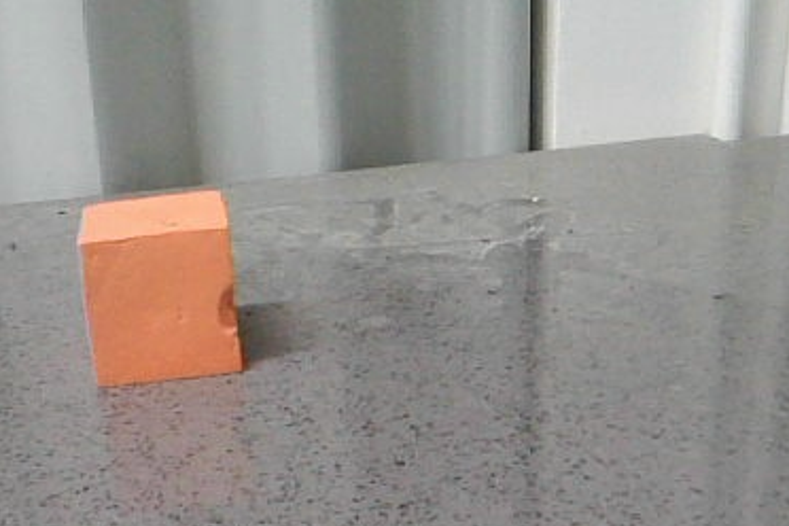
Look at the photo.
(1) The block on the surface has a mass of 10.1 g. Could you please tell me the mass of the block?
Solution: The block has a mass of 10.1 g.
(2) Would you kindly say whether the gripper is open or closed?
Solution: No gripper is visible in this photo, so I can't tell whether it is open or closed.
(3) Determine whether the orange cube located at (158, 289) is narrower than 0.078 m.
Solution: Yes.
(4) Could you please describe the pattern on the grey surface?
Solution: The grey surface is covered in small dark speckles.
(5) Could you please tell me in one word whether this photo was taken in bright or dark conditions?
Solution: Bright
